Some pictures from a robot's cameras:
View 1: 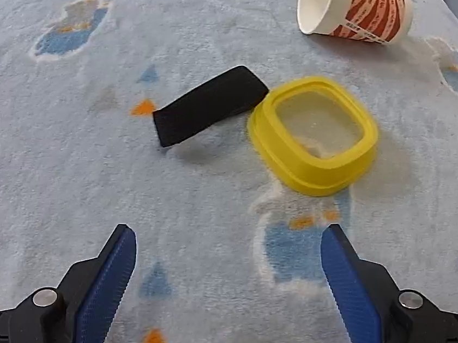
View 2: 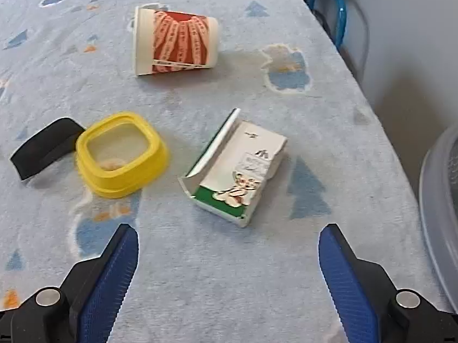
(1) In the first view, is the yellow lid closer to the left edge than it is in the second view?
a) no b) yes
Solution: a) no
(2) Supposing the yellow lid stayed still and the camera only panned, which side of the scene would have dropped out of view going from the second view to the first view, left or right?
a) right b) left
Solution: a) right
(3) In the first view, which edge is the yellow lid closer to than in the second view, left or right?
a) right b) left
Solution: a) right
